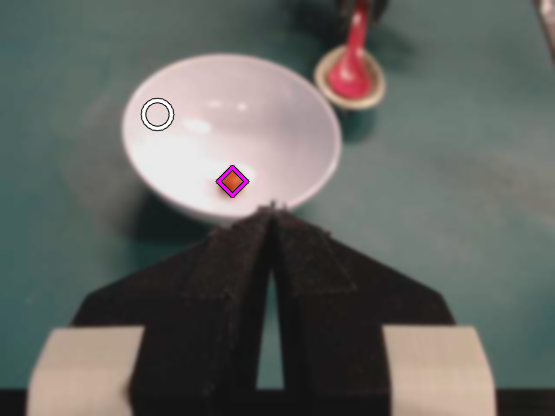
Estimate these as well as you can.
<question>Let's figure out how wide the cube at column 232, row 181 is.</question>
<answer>Around 1.4 cm, I'd say.</answer>
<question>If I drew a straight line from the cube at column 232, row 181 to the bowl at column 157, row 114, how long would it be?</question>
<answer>Estimated: 5.5 cm.</answer>
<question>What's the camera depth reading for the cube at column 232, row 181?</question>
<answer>Looks like 29.7 cm.</answer>
